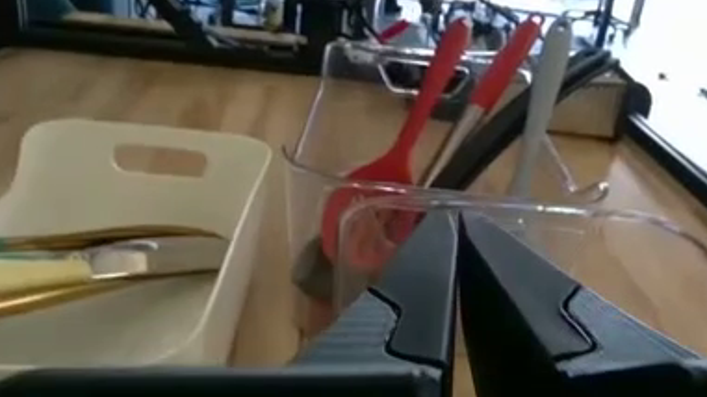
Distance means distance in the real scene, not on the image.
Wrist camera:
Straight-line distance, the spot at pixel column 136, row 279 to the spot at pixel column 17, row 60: 48.0 cm.
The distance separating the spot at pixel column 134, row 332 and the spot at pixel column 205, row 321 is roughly 12.9 cm.
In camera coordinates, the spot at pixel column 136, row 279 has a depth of 32.7 cm.
